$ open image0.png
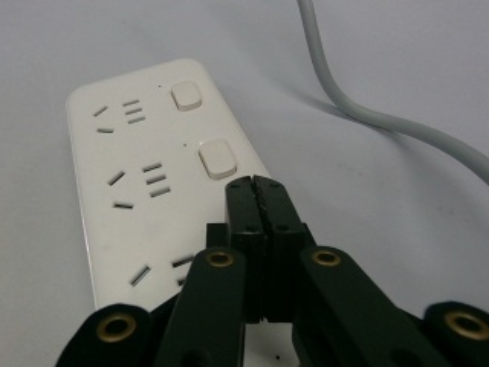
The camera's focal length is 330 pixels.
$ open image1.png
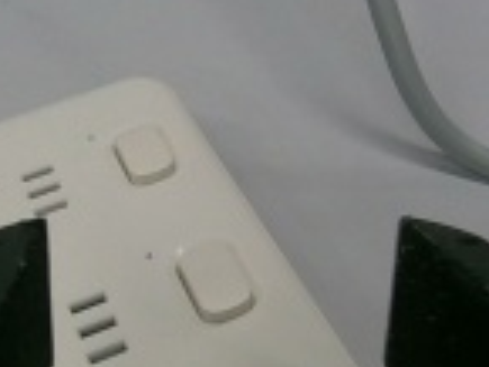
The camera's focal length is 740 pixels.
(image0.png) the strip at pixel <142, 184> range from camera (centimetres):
12.3
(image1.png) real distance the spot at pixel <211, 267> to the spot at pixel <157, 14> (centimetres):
14.2
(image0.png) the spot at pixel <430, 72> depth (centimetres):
20.4
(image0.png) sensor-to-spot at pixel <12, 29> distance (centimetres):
24.7
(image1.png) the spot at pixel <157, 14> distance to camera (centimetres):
26.4
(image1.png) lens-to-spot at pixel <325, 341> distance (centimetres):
13.5
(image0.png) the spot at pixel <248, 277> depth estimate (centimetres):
7.5
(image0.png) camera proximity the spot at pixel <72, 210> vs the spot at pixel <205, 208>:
spot at pixel <205, 208>
